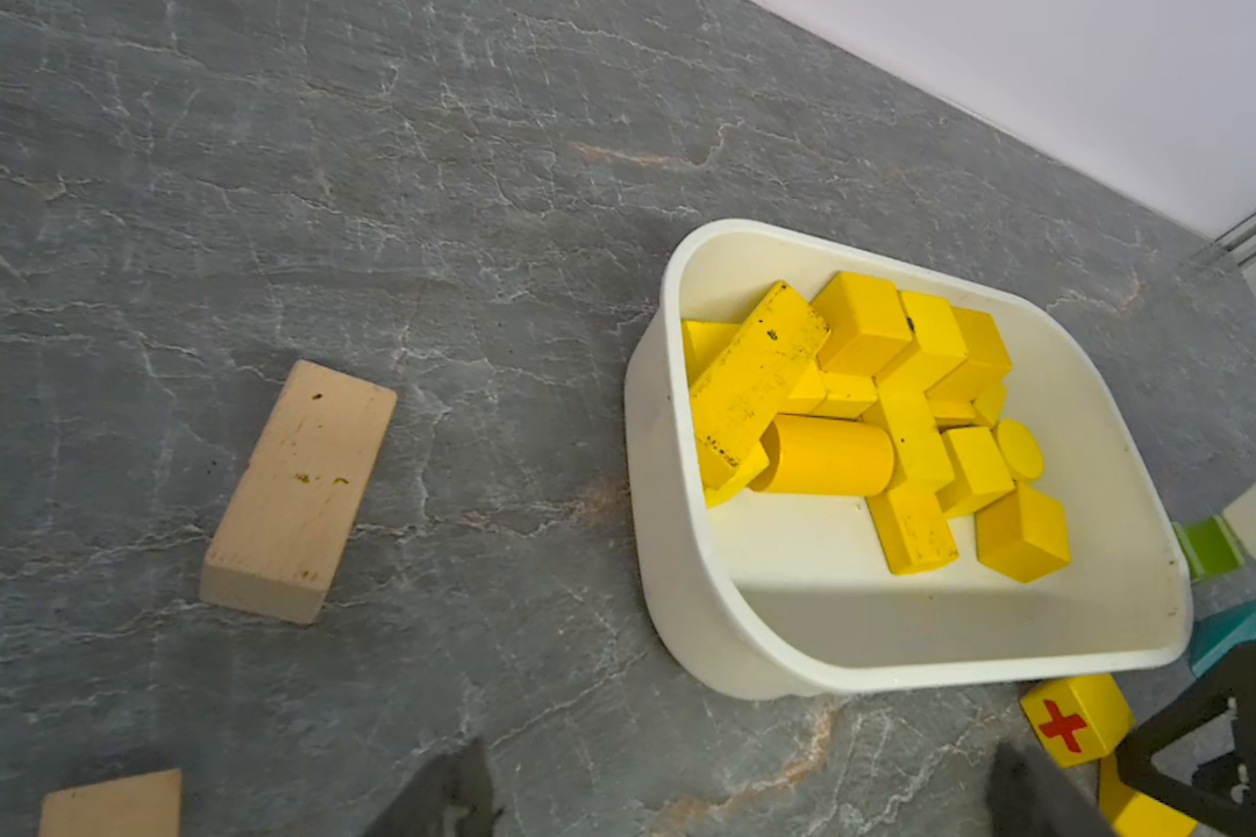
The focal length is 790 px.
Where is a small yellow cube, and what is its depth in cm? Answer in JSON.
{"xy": [979, 466], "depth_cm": 35.6}
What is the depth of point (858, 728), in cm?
29.6
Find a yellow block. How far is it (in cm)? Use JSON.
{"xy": [1026, 524], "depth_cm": 35.3}
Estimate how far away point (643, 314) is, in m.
0.344
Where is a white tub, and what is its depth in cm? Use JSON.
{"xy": [832, 631], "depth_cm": 30.6}
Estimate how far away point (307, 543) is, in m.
0.204
